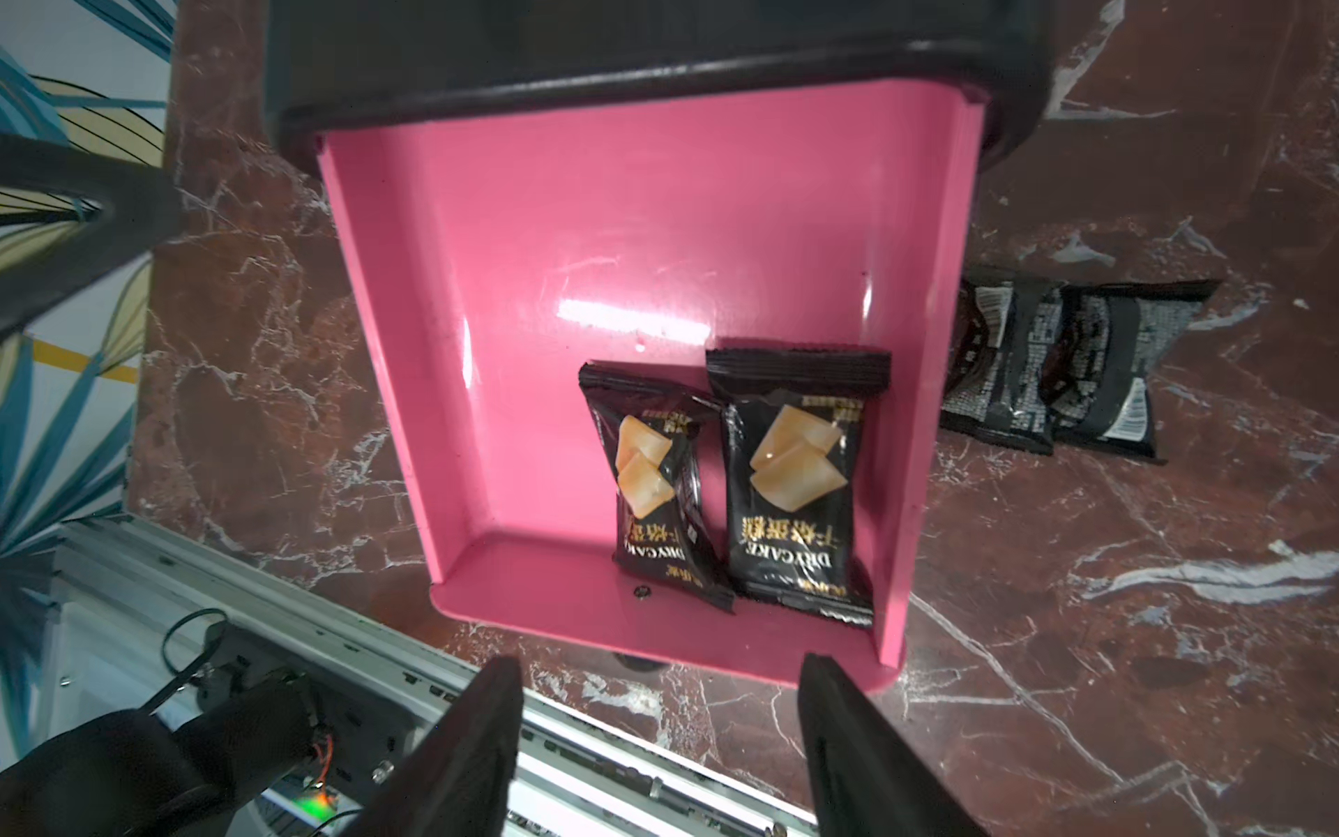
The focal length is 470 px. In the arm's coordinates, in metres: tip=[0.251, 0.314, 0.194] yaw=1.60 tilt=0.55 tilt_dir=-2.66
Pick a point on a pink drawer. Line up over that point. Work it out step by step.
Pink drawer: at (578, 252)
Spot straight below the gripper: (713, 576)
Error right in the picture ≈ -0.044 m
Error up in the picture ≈ 0.102 m
Picture right, in the arm's axes = (cos(yaw), sin(yaw)) = (cos(1.60), sin(1.60)) = (-0.029, 1.000)
Picture up, in the arm's axes = (-sin(yaw), cos(yaw)) = (-1.000, -0.029)
Move = error right × picture right + error up × picture up = -0.044 × (-0.029, 1.000) + 0.102 × (-1.000, -0.029) = (-0.101, -0.047) m
Target = tip + move = (0.251, 0.314) + (-0.101, -0.047) = (0.150, 0.267) m
Distance to move = √((-0.101)² + (-0.047)²) = 0.111 m
Already lined up (within 0.02 m)? 0.111 ≥ 0.02, so no
